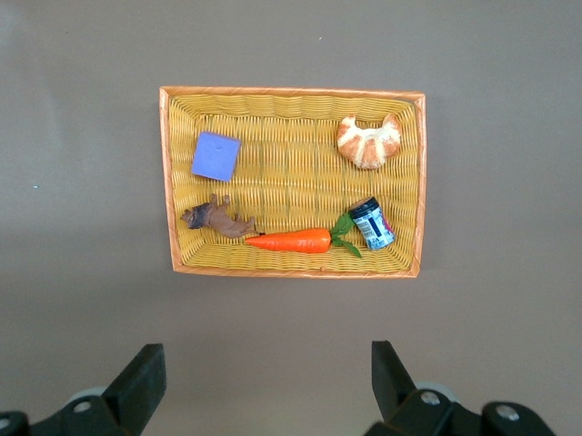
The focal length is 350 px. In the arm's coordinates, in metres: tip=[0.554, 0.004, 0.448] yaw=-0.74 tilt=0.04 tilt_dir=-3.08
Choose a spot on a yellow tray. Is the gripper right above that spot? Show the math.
Yellow tray: at (294, 182)
Spot straight below the gripper: (291, 216)
Offset right in the image ≈ 0.004 m
Offset up in the image ≈ 0.058 m
Image right, in the arm's axes = (cos(yaw), sin(yaw)) = (cos(-0.74), sin(-0.74)) = (0.738, -0.674)
Image up, in the arm's axes = (-sin(yaw), cos(yaw)) = (0.674, 0.738)
Move = offset right × image right + offset up × image up = 0.004 × (0.738, -0.674) + 0.058 × (0.674, 0.738) = (0.042, 0.040) m
Goal = tip + move = (0.554, 0.004) + (0.042, 0.040) = (0.596, 0.044) m
Length of the move = √(0.042² + 0.040²) = 0.058 m
Lined up (within 0.02 m)? 0.058 ≥ 0.02, so no
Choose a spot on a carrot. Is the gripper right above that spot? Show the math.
Carrot: at (312, 240)
Spot straight below the gripper: (291, 216)
Offset right in the image ≈ 0.034 m
Offset up in the image ≈ -0.036 m
Image right, in the arm's axes = (cos(yaw), sin(yaw)) = (cos(-0.74), sin(-0.74)) = (0.738, -0.674)
Image up, in the arm's axes = (-sin(yaw), cos(yaw)) = (0.674, 0.738)
Move = offset right × image right + offset up × image up = 0.034 × (0.738, -0.674) + (-0.036) × (0.674, 0.738) = (0.001, -0.049) m
Goal = tip + move = (0.554, 0.004) + (0.001, -0.049) = (0.555, -0.045) m
Length of the move = √(0.001² + (-0.049)²) = 0.049 m
Lined up (within 0.02 m)? 0.049 ≥ 0.02, so no
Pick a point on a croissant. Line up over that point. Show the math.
Croissant: at (366, 147)
Spot straight below the gripper: (291, 216)
Offset right in the image ≈ 0.118 m
Offset up in the image ≈ 0.111 m
Image right, in the arm's axes = (cos(yaw), sin(yaw)) = (cos(-0.74), sin(-0.74)) = (0.738, -0.674)
Image up, in the arm's axes = (-sin(yaw), cos(yaw)) = (0.674, 0.738)
Move = offset right × image right + offset up × image up = 0.118 × (0.738, -0.674) + 0.111 × (0.674, 0.738) = (0.162, 0.002) m
Goal = tip + move = (0.554, 0.004) + (0.162, 0.002) = (0.716, 0.006) m
Length of the move = √(0.162² + 0.002²) = 0.162 m
Lined up before the move (within 0.02 m)? 0.162 ≥ 0.02, so no
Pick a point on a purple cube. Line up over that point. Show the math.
Purple cube: at (216, 150)
Spot straight below the gripper: (291, 216)
Offset right in the image ≈ -0.109 m
Offset up in the image ≈ 0.109 m
Image right, in the arm's axes = (cos(yaw), sin(yaw)) = (cos(-0.74), sin(-0.74)) = (0.738, -0.674)
Image up, in the arm's axes = (-sin(yaw), cos(yaw)) = (0.674, 0.738)
Move = offset right × image right + offset up × image up = -0.109 × (0.738, -0.674) + 0.109 × (0.674, 0.738) = (-0.007, 0.154) m
Goal = tip + move = (0.554, 0.004) + (-0.007, 0.154) = (0.547, 0.158) m
Length of the move = √((-0.007)² + 0.154²) = 0.154 m
Lined up before the move (within 0.02 m)? 0.154 ≥ 0.02, so no
